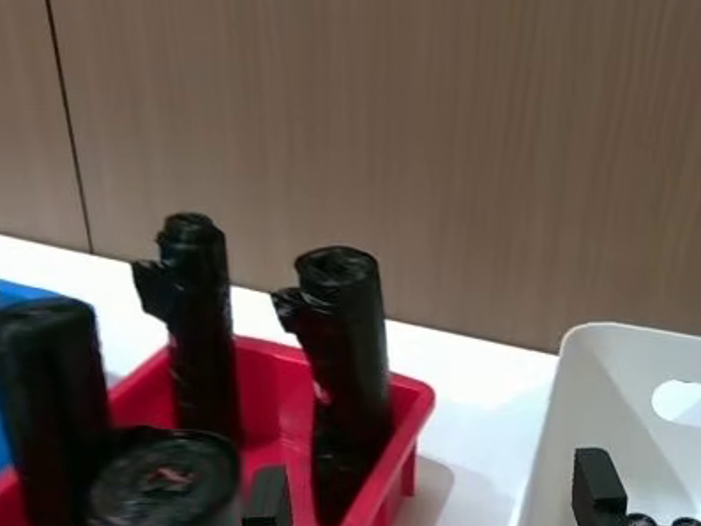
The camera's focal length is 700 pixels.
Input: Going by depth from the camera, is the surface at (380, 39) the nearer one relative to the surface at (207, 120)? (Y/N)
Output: Y
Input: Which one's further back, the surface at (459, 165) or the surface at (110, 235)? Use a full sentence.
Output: Of the surface at (459, 165) and the surface at (110, 235), the one farther from the camera is the surface at (110, 235).
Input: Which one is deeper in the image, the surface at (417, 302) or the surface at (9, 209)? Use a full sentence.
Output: Ranking the surface at (9, 209) and the surface at (417, 302) by depth, the farther comes out as the surface at (9, 209).
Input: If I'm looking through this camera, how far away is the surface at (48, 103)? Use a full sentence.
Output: The distance from the camera to the surface at (48, 103) comes out to 68.3 cm.
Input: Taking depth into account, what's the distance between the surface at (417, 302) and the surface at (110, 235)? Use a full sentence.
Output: Going straight from the surface at (417, 302) to the surface at (110, 235) covers 32.5 cm.
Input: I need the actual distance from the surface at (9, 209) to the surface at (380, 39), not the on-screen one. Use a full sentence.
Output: Going straight from the surface at (9, 209) to the surface at (380, 39) covers 45.9 cm.
